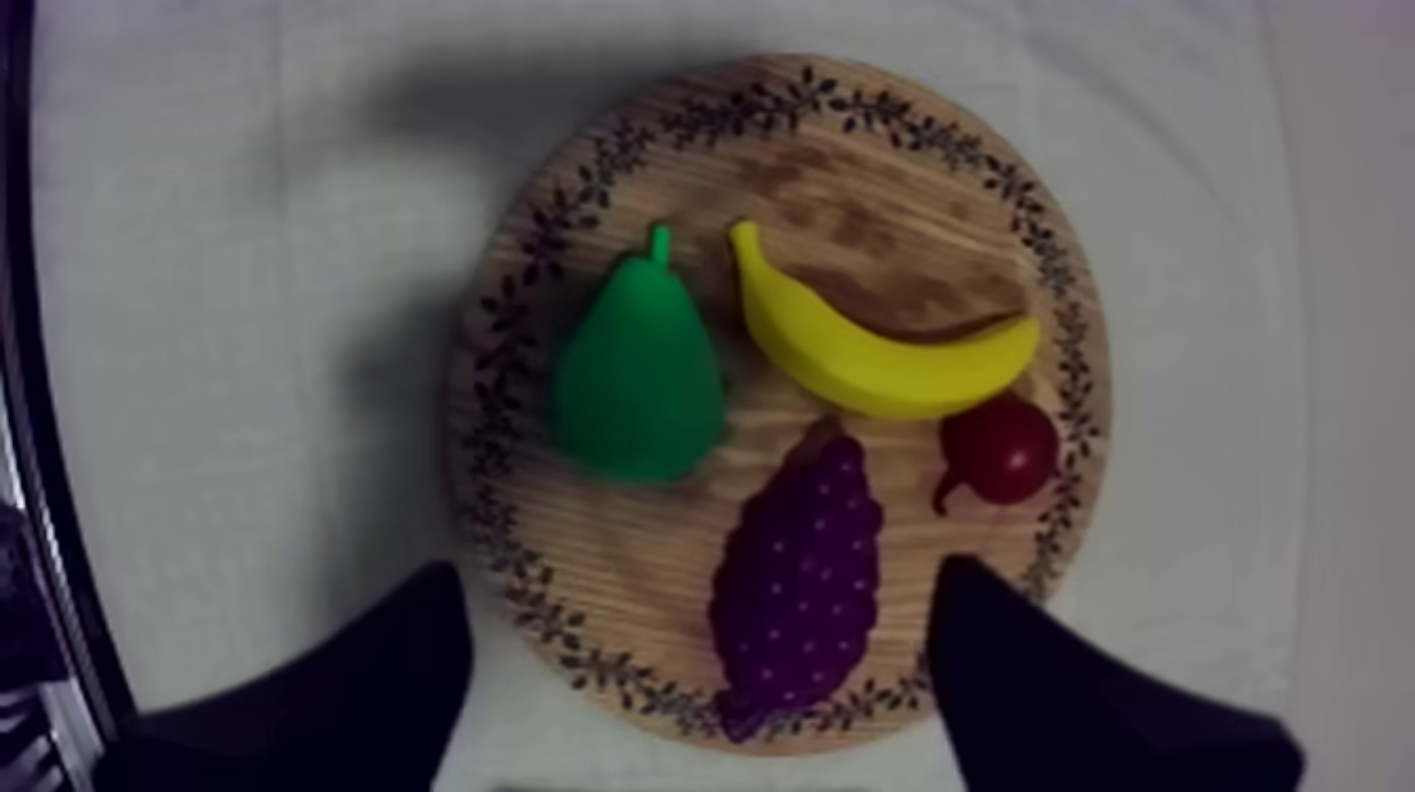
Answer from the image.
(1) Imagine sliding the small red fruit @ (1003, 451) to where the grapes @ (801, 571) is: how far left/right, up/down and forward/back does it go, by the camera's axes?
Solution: 88 millimeters left, 43 millimeters down, 27 millimeters back
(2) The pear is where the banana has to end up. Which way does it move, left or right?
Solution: left
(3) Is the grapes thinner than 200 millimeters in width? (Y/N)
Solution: Y
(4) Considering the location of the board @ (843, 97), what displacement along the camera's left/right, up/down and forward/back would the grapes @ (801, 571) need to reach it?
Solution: 21 millimeters right, 193 millimeters up, 26 millimeters forward
